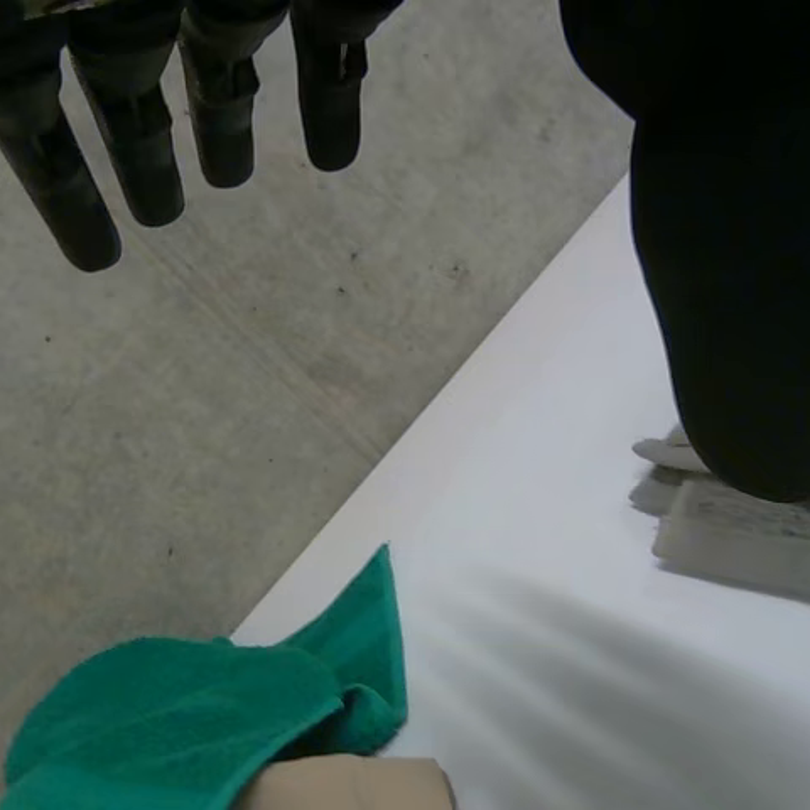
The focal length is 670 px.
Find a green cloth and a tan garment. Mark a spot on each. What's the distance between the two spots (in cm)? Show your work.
Green cloth: pixel (162, 724), depth ~ 33.9 cm
Tan garment: pixel (319, 783), depth ~ 27.8 cm
Gap across the image ~ 8.4 cm
Depth gap = 33.9 - 27.8 = 6.1 cm
Straight-line distance = sqrt(gap across the image**2 + depth gap**2) = sqrt(8.4**2 + 6.1**2) = 10.4 cm
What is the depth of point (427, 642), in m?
0.379
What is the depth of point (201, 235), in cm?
64.8
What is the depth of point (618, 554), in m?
0.314
